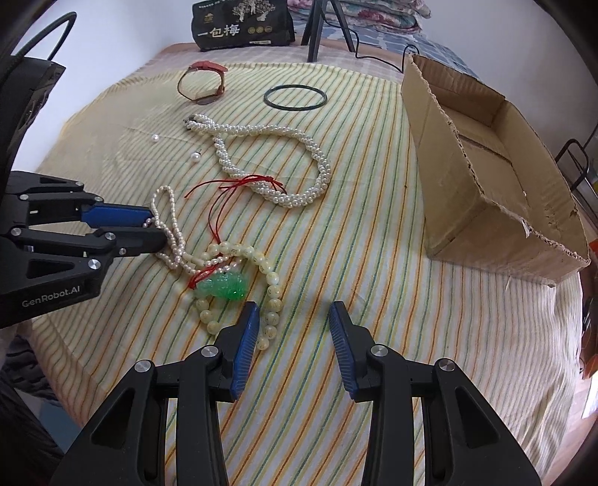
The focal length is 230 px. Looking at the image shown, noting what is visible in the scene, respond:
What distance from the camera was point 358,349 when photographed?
78 millimetres

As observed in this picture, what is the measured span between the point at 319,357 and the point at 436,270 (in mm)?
91

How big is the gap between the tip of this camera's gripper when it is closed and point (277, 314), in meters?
0.01

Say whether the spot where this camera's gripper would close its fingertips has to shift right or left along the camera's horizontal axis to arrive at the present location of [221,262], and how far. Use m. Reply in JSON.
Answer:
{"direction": "left", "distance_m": 0.044}

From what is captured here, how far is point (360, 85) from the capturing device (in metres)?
0.23

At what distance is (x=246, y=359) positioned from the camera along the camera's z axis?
7.8cm

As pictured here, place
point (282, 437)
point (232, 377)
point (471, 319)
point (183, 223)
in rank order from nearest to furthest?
1. point (232, 377)
2. point (282, 437)
3. point (471, 319)
4. point (183, 223)

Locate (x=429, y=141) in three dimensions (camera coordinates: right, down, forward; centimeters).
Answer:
(9.9, -7.8, 13.4)

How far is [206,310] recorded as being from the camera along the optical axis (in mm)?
119

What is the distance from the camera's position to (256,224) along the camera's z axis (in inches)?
5.66

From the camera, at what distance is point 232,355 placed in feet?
0.23

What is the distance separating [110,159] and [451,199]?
316 millimetres

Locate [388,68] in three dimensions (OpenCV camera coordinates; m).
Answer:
(0.167, -0.318, 0.288)

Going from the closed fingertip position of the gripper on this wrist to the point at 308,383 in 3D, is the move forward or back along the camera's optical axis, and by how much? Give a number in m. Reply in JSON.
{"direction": "back", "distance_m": 0.027}

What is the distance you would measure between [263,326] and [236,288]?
1.06 inches

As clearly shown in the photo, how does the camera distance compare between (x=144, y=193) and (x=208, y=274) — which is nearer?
(x=208, y=274)

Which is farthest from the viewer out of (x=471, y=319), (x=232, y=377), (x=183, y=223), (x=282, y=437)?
(x=183, y=223)

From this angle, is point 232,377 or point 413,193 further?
point 413,193

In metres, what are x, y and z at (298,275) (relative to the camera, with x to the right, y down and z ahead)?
(0.002, 0.015, 0.128)

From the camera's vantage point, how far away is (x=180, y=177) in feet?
0.54

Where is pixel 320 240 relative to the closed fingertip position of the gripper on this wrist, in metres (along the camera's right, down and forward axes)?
(0.015, -0.041, 0.008)

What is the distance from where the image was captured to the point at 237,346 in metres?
0.08

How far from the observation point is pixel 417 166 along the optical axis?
0.17m

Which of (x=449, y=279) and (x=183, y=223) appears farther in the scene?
(x=183, y=223)

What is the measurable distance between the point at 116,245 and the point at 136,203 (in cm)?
7.0

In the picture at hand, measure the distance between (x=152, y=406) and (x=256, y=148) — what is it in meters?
0.18

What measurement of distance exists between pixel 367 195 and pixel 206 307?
12.6cm
